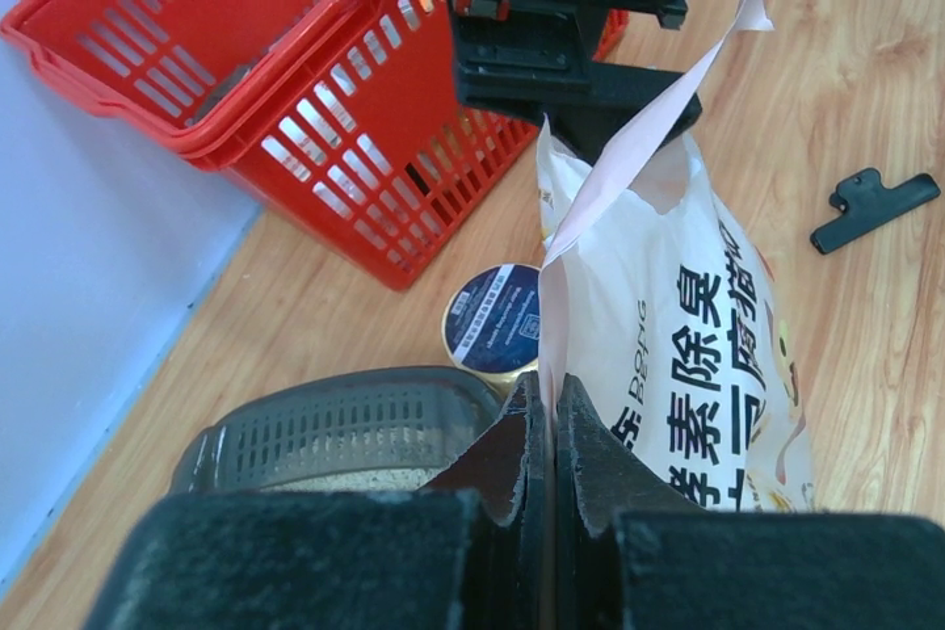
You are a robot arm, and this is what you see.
From the black clip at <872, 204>, the jaws are off to the left as seen in the photo.
Since the bag at <663, 328> won't move, the black clip must go to the left in the image to meet it.
the depth move for the black clip to reach the bag at <663, 328>, relative to the camera, is closer
The way the black clip must go, vertically in the frame, to land at the bag at <663, 328> is down.
